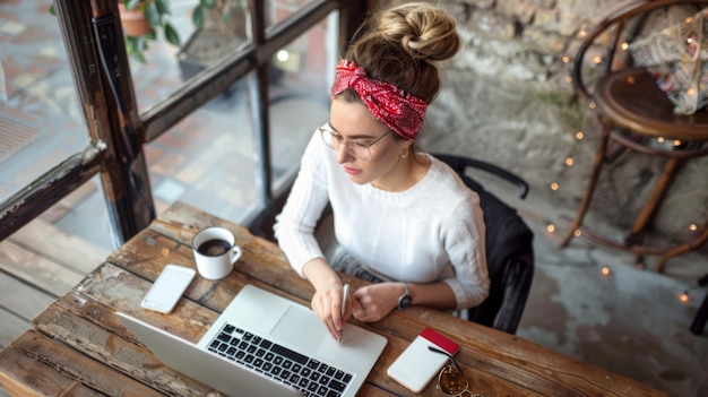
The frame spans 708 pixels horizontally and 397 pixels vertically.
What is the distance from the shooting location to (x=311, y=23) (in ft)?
7.87

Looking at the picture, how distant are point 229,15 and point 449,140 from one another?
1299mm

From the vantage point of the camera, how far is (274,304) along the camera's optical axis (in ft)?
4.40

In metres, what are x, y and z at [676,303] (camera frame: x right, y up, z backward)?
(1.44, -0.47, -2.52)

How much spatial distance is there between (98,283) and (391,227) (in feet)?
2.45

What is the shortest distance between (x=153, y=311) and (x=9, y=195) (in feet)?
1.58

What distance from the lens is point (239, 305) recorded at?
1325 mm

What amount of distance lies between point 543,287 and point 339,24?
156cm

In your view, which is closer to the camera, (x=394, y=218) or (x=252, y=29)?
(x=394, y=218)

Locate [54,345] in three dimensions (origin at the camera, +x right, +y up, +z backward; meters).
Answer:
(-0.64, -0.31, -1.21)

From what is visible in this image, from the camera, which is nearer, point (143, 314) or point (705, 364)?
point (143, 314)

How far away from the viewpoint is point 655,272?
265 cm

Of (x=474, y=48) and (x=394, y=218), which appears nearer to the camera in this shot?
(x=394, y=218)

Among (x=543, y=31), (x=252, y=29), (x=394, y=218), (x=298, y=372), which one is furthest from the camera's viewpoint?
(x=543, y=31)

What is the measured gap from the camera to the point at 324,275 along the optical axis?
140 centimetres

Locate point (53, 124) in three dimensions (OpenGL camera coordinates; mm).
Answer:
(-885, 217, -1661)

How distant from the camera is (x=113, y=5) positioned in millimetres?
1375

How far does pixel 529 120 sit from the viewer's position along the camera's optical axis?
8.93 ft

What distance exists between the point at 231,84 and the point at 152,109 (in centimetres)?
40

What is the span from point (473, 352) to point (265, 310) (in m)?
0.49

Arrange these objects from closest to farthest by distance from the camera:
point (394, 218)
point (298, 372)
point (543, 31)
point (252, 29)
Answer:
point (298, 372)
point (394, 218)
point (252, 29)
point (543, 31)

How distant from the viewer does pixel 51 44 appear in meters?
1.59

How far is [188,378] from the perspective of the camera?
1.17m
